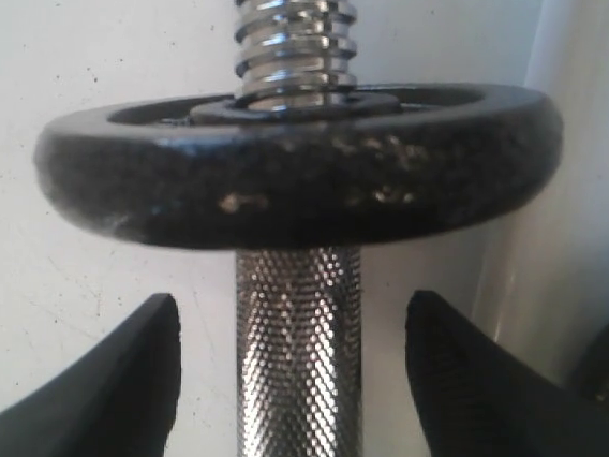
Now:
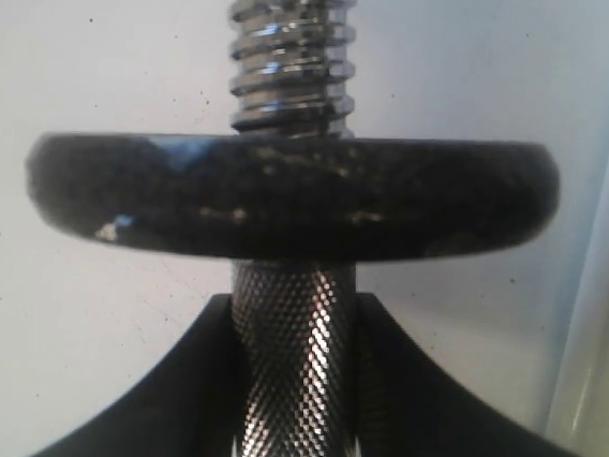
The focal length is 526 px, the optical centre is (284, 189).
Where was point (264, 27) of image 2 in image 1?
moved
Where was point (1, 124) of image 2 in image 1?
out of view
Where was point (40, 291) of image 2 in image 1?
out of view
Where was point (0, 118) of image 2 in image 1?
out of view
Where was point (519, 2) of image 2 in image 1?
out of view
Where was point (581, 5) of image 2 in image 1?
out of view
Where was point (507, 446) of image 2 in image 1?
on the gripper
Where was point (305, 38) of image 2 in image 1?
moved
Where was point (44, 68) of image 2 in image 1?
out of view
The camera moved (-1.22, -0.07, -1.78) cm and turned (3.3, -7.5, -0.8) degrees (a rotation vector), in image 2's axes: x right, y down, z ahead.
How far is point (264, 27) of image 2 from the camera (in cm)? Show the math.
Same point in image 1: it moved, so can't triangulate
Depth ≈ 8.9 cm
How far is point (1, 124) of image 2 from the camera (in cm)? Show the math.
Same point in image 1: out of view, so can't triangulate
Depth ≈ 23.5 cm
